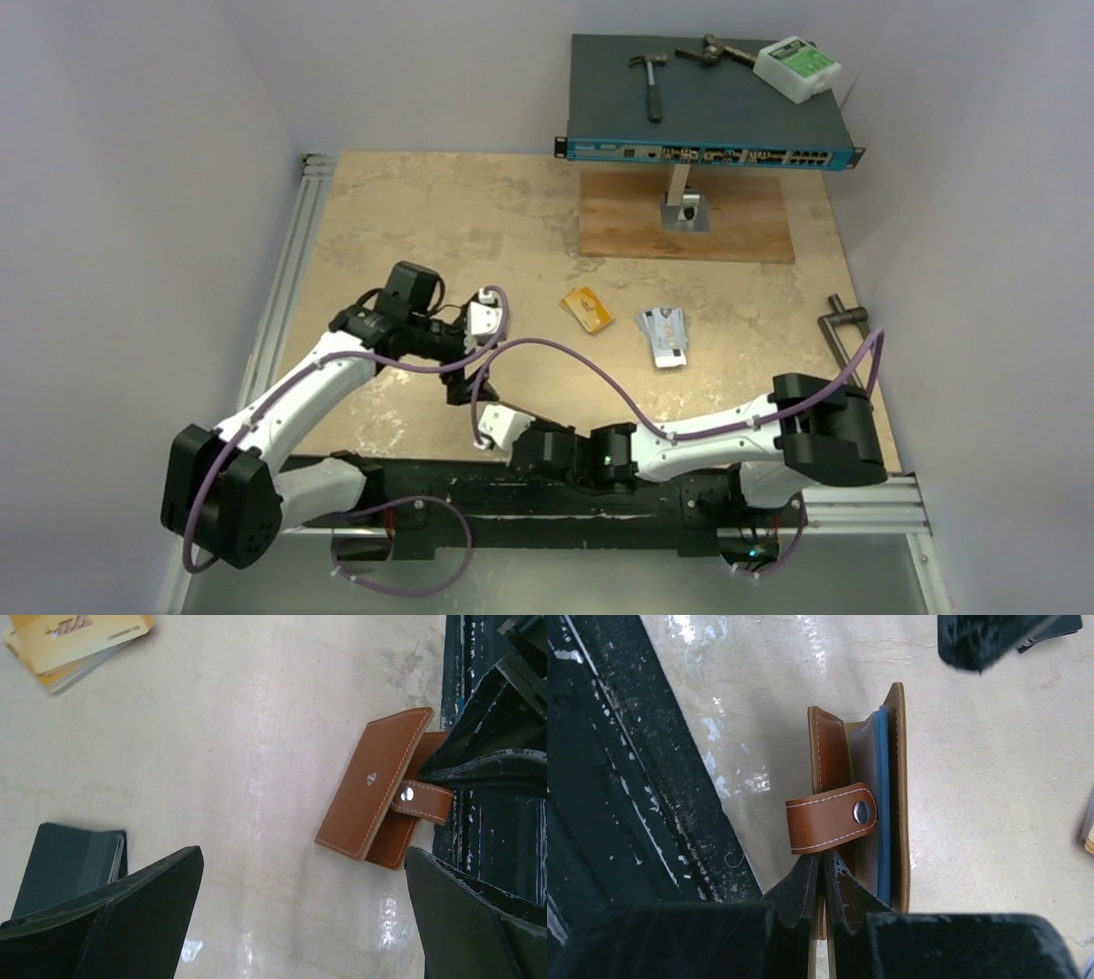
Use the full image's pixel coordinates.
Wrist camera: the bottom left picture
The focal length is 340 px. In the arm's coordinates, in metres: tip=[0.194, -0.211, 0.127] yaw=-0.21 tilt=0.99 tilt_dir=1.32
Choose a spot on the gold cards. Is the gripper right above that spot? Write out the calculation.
Gold cards: at (74, 640)
Going straight down, the gripper lands at: (299, 854)
Offset right in the image ≈ -0.170 m
Offset up in the image ≈ 0.157 m
Image right, in the arm's axes = (cos(yaw), sin(yaw)) = (cos(-0.21), sin(-0.21)) = (0.978, -0.208)
Image up, in the arm's axes = (-sin(yaw), cos(yaw)) = (0.208, 0.978)
Move = offset right × image right + offset up × image up = -0.170 × (0.978, -0.208) + 0.157 × (0.208, 0.978) = (-0.134, 0.189) m
Goal = tip + move = (0.194, -0.211) + (-0.134, 0.189) = (0.060, -0.022) m
Length of the move = √((-0.134)² + 0.189²) = 0.232 m
Lined up (within 0.02 m)? 0.232 ≥ 0.02, so no
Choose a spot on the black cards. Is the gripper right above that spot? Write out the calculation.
Black cards: at (65, 865)
Going straight down, the gripper lands at: (299, 854)
Offset right in the image ≈ -0.161 m
Offset up in the image ≈ -0.009 m
Image right, in the arm's axes = (cos(yaw), sin(yaw)) = (cos(-0.21), sin(-0.21)) = (0.978, -0.208)
Image up, in the arm's axes = (-sin(yaw), cos(yaw)) = (0.208, 0.978)
Move = offset right × image right + offset up × image up = -0.161 × (0.978, -0.208) + (-0.009) × (0.208, 0.978) = (-0.159, 0.025) m
Goal = tip + move = (0.194, -0.211) + (-0.159, 0.025) = (0.035, -0.186) m
Length of the move = √((-0.159)² + 0.025²) = 0.161 m
Lined up (within 0.02 m)? 0.161 ≥ 0.02, so no
